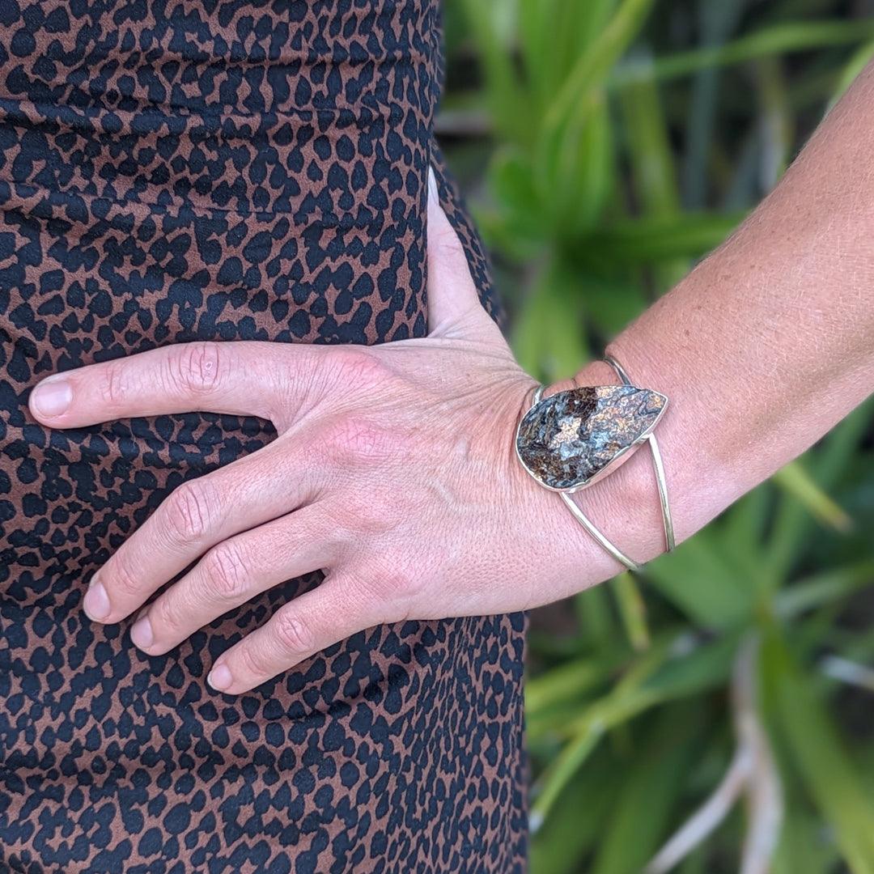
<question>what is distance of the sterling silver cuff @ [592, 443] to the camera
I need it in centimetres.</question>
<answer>About 39.7 centimetres</answer>
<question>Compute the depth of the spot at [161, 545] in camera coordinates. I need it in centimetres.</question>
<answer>About 39.2 centimetres</answer>
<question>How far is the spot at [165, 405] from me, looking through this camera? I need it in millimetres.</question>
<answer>About 384 millimetres</answer>
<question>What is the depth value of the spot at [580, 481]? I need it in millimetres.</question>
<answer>About 400 millimetres</answer>
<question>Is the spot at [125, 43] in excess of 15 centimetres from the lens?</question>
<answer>Yep</answer>
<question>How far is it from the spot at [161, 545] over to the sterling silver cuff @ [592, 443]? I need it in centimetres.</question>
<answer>About 12.7 centimetres</answer>
